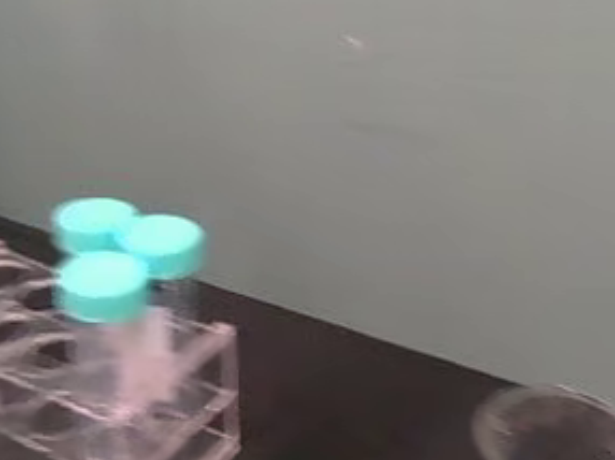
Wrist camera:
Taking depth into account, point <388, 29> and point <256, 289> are 15.2 inches apart.
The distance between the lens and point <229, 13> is 35.4 inches.
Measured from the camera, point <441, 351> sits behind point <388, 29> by 5.7 inches.
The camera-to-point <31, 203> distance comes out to 47.2 inches.
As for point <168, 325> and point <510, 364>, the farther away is point <510, 364>.
